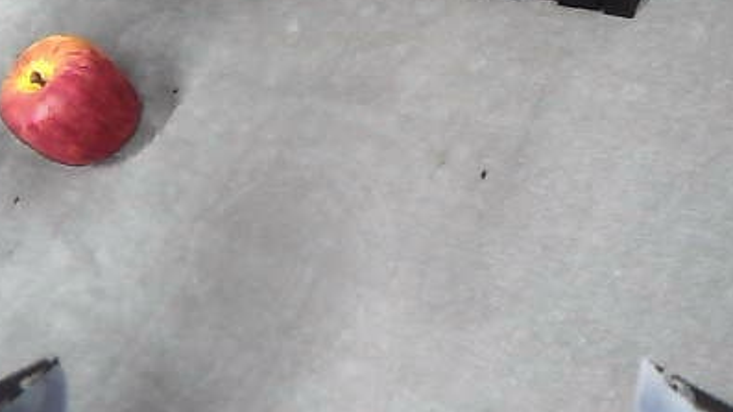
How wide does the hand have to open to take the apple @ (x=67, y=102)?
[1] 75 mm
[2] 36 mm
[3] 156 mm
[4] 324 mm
1
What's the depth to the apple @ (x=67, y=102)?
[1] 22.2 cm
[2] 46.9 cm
2
